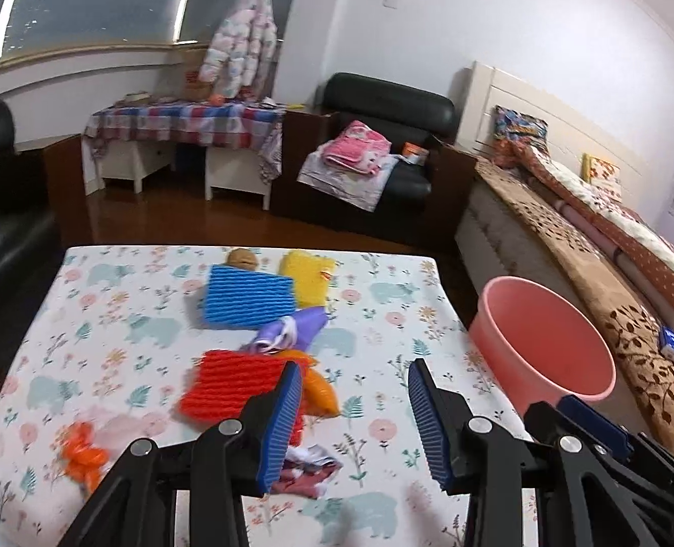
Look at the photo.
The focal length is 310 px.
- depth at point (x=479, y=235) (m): 1.20
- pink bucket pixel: (x=547, y=347)
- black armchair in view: yes
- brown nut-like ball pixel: (x=243, y=257)
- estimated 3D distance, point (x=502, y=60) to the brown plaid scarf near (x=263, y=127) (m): not in view
